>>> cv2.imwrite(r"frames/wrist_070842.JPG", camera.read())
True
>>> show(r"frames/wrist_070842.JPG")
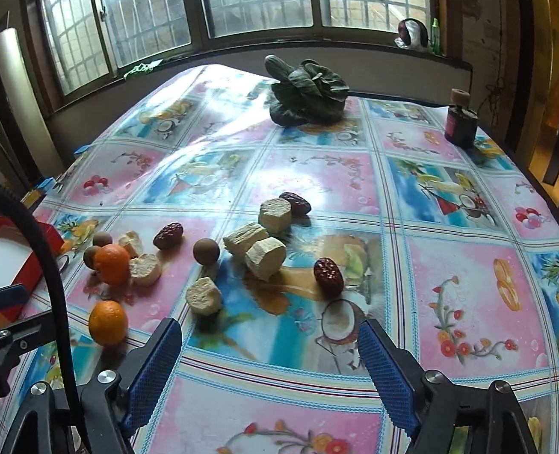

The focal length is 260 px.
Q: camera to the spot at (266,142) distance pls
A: I'd estimate 36.9 cm.
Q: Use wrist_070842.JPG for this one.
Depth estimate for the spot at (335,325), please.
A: Depth: 16.0 cm.
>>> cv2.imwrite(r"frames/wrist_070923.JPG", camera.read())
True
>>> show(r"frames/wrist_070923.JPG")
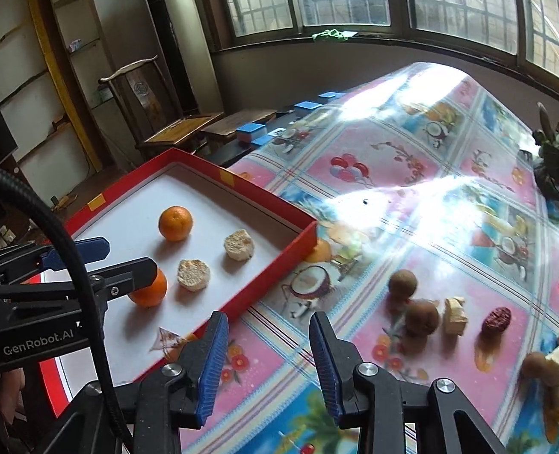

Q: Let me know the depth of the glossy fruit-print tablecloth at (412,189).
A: Roughly 27.1 cm.
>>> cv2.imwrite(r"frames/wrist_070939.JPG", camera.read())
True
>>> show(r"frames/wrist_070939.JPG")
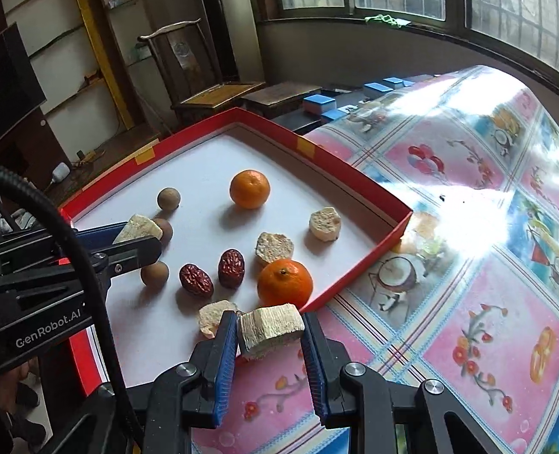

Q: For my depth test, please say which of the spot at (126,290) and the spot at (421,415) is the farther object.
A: I think the spot at (126,290).
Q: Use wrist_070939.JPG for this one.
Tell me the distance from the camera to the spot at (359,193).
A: Depth: 22.4 cm.
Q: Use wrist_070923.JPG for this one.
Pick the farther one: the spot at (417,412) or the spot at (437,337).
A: That would be the spot at (437,337).
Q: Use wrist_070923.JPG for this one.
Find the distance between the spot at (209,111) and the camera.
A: The spot at (209,111) sits about 175.0 cm away.
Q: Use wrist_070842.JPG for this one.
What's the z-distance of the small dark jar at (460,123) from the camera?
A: Around 32.8 cm.
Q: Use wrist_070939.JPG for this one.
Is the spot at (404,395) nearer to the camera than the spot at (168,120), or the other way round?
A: Closer: the spot at (404,395)
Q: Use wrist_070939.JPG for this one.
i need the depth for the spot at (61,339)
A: Approximately 6.8 cm.
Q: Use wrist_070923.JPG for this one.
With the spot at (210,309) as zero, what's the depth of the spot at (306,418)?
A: That's about -6.3 cm.
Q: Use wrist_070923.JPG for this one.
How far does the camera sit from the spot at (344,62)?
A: About 117.0 cm from the camera.
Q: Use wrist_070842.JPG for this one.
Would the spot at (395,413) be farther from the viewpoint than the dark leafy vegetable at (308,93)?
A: no
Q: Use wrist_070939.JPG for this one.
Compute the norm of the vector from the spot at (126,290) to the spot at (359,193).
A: Somewhere around 21.5 cm.
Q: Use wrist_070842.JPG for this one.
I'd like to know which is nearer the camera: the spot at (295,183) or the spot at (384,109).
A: Pretty sure it's the spot at (295,183).
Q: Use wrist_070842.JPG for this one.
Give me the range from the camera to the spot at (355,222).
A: Approximately 22.9 cm.
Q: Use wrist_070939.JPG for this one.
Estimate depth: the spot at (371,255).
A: I'd estimate 16.6 cm.
